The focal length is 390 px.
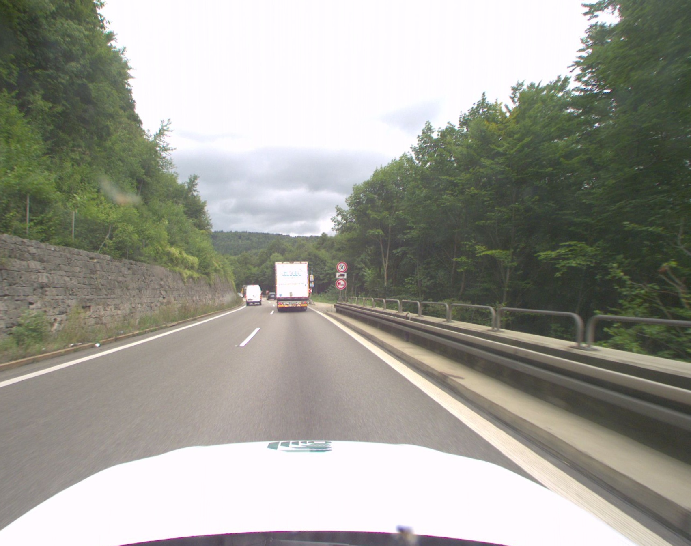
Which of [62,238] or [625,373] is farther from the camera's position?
[62,238]

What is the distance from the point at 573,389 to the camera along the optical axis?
4.54m

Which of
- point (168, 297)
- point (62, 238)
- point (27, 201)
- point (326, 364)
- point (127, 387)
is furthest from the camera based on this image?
point (168, 297)

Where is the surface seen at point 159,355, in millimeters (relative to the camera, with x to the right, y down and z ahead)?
(-4764, 2064, 9405)

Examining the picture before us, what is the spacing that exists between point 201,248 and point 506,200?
26.6 metres

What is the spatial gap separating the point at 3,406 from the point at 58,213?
10.7 m

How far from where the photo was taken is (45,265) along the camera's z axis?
1115 centimetres

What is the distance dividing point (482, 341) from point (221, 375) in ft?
15.0

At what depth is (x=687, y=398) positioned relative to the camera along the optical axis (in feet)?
10.9

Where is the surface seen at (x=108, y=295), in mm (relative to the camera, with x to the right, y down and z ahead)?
(-9568, 907, 14655)

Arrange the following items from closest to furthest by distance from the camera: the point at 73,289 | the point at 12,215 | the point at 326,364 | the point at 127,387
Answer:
the point at 127,387 < the point at 326,364 < the point at 12,215 < the point at 73,289

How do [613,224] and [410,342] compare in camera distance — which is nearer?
[410,342]

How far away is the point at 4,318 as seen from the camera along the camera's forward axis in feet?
28.9

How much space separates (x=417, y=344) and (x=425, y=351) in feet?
4.39

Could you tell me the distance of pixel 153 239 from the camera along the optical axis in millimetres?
23056

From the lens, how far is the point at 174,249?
2701cm

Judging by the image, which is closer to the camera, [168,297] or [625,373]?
[625,373]

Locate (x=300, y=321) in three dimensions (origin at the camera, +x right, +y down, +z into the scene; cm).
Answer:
(-252, 256, 2075)

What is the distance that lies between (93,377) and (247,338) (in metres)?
6.51

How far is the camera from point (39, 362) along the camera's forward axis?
8.43m

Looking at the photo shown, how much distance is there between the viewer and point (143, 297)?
18.3m

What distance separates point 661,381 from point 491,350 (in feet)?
9.06

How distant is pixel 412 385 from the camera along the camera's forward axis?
653cm
